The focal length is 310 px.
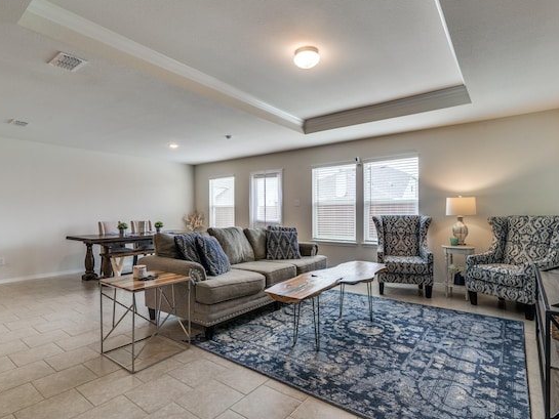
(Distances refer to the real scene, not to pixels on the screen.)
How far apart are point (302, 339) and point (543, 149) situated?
387 centimetres

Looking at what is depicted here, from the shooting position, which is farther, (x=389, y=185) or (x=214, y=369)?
(x=389, y=185)

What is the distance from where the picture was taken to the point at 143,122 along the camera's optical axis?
4.30m

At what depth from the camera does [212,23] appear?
2.34m

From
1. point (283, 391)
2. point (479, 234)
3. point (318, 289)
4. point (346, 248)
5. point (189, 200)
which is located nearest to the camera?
point (283, 391)

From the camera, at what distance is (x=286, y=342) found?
8.73 feet

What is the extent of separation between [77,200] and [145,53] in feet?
14.0

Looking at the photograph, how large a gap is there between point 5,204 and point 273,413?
5694 mm

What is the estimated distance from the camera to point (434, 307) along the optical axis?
3706mm

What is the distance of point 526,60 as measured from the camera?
2.72 meters

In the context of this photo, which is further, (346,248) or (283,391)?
(346,248)

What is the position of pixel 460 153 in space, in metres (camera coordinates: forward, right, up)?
(4.60, 2.57, 0.81)

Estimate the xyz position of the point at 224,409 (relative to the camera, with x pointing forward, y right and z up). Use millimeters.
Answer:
(1777, -322, -1150)

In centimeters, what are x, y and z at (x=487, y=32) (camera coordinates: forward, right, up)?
(227, 145, 124)

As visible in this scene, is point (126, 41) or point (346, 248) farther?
point (346, 248)

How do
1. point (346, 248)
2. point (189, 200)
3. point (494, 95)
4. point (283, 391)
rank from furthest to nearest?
1. point (189, 200)
2. point (346, 248)
3. point (494, 95)
4. point (283, 391)

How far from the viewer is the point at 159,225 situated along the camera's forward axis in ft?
19.5

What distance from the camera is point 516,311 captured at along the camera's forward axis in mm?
3548

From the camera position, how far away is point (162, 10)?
2.18 m

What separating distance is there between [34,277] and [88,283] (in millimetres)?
1209

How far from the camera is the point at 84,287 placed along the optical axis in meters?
4.67

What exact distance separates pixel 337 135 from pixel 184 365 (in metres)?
4.06

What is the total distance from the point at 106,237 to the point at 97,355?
3.11 m
